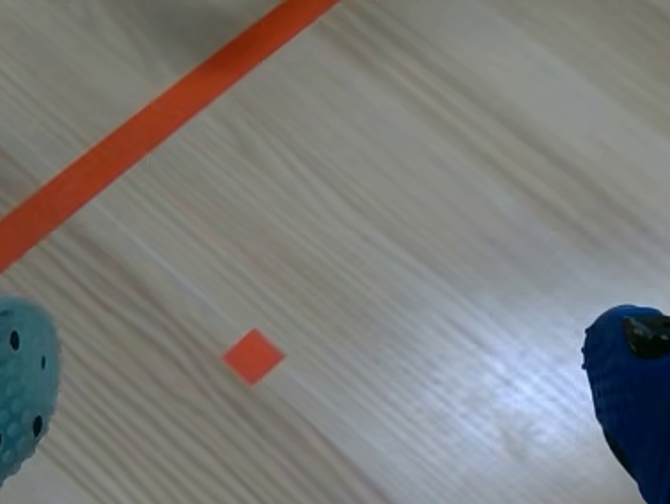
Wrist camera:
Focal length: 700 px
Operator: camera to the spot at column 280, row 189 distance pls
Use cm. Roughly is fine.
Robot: 34 centimeters.
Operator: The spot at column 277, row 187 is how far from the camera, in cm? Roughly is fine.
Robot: Its depth is about 34 centimeters.
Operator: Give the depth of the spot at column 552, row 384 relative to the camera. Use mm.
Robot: 312 millimeters, roughly.
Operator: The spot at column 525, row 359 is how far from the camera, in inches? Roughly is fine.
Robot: Somewhere near 12 inches.
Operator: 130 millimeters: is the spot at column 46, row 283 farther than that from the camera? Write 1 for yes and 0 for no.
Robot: 1
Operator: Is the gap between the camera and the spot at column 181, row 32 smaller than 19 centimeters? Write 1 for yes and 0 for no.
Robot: 0
